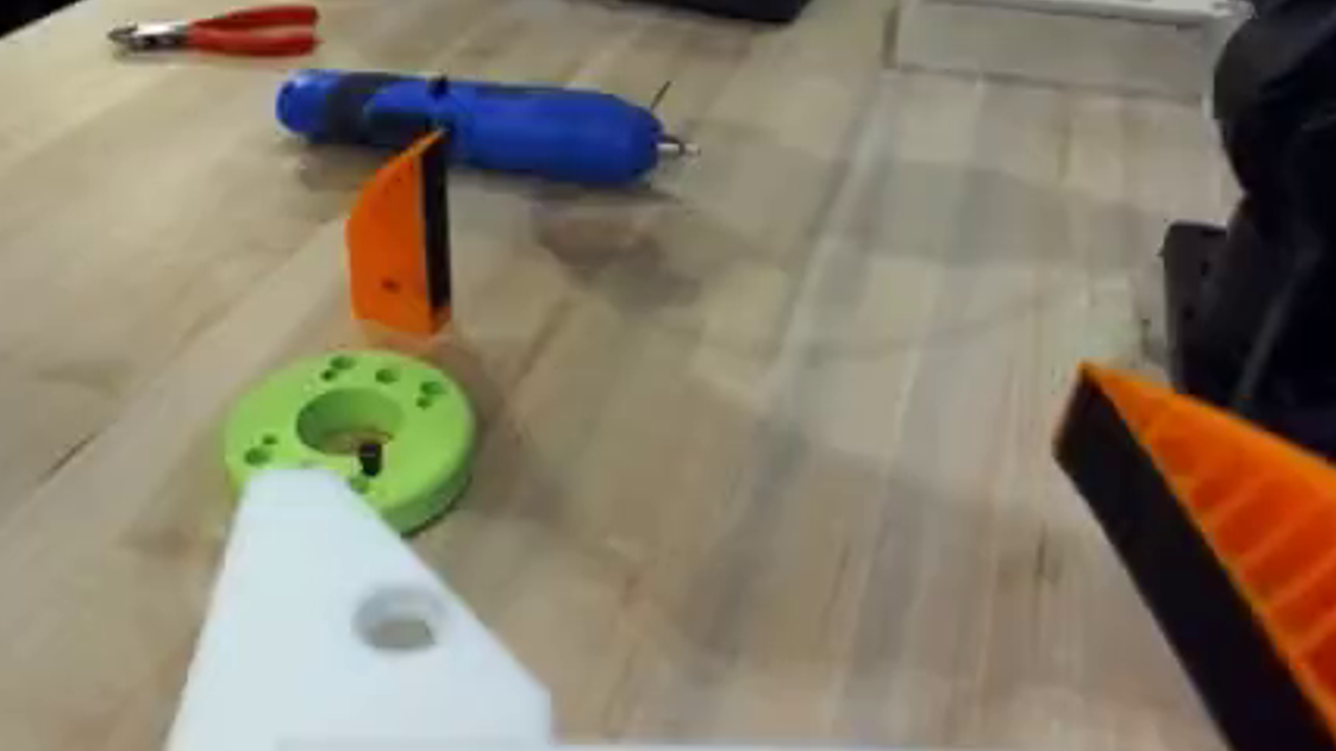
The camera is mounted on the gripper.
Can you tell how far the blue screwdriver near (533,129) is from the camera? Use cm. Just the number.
56.9
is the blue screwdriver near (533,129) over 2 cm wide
Yes
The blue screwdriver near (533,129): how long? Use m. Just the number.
0.210
